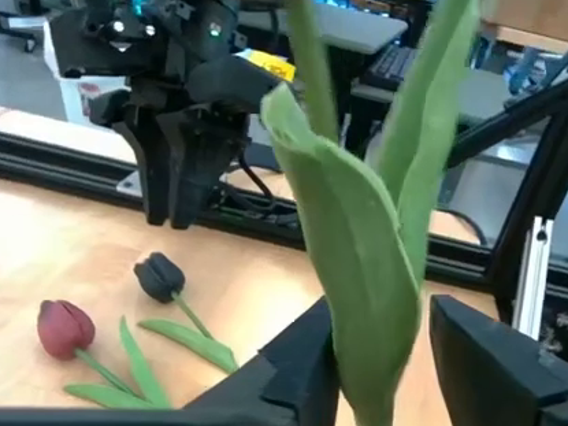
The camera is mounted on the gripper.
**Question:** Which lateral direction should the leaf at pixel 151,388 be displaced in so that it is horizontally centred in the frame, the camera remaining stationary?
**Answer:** right

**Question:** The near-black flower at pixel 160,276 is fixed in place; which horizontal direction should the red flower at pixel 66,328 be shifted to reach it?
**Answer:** right

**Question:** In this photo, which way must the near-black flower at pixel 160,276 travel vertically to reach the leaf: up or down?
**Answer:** down

